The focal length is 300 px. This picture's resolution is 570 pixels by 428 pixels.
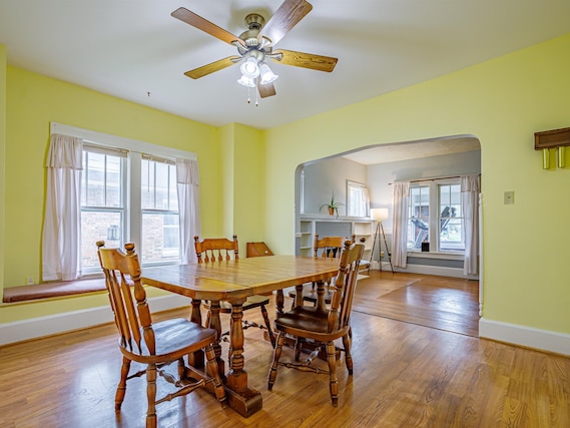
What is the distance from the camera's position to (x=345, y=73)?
312 centimetres

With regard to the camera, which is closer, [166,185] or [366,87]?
[366,87]

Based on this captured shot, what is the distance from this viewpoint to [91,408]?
5.53 ft

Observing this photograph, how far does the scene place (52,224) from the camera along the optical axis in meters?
3.08

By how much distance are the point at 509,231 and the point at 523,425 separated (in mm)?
1717

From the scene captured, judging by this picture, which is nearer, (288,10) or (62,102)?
(288,10)

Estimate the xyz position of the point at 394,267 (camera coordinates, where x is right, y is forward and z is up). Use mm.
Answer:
(2553, 7050, -1252)

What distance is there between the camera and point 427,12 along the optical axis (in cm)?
226

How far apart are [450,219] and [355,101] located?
4.06 metres

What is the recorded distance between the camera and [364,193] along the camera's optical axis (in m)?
7.60

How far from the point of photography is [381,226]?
7399mm

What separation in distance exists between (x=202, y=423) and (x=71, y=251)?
2.62m

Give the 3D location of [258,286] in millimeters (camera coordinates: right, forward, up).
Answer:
(-140, 1558, -383)

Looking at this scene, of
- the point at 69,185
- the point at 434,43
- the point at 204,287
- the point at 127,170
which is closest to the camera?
the point at 204,287

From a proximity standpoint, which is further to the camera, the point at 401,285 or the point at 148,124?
the point at 401,285

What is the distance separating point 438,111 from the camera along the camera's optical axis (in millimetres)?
3230

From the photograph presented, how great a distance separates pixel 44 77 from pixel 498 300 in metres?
5.16

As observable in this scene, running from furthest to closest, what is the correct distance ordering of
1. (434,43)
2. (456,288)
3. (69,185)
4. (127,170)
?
1. (456,288)
2. (127,170)
3. (69,185)
4. (434,43)

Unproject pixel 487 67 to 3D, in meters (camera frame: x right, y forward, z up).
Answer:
(1.96, 2.95, 1.42)

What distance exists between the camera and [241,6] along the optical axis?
215 centimetres

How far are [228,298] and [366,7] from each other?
2.23m

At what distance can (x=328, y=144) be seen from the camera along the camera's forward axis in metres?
4.18

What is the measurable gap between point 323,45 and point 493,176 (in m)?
2.02
